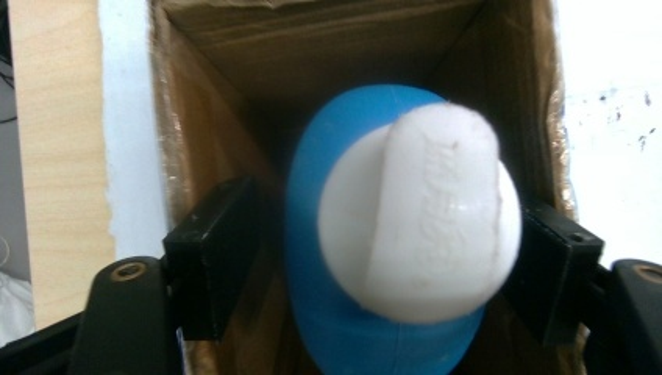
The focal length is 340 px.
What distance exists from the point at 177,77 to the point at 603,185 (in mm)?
283

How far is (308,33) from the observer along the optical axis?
0.107 metres

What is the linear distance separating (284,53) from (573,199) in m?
0.233

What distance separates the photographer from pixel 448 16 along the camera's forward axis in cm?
10.7

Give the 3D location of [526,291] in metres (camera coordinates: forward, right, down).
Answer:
(0.078, 0.045, 0.024)

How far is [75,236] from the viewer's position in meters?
0.269

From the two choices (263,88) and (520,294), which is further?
(263,88)

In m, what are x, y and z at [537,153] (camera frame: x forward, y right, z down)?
(0.094, 0.057, -0.009)

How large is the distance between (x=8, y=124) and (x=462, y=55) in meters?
1.317

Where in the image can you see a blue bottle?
[352,344]

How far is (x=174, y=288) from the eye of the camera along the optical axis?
0.219ft

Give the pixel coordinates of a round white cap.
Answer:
[419, 227]

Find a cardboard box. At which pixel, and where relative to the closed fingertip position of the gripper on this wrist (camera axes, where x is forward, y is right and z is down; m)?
(203, 117), offset (-0.004, -0.051, -0.030)

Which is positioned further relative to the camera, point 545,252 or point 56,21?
point 56,21

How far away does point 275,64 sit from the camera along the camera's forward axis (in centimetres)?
12.6

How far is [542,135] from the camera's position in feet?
0.294

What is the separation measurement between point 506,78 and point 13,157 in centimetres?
131.5

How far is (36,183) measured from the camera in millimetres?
274

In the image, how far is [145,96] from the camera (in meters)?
0.262

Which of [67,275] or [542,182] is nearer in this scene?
[542,182]
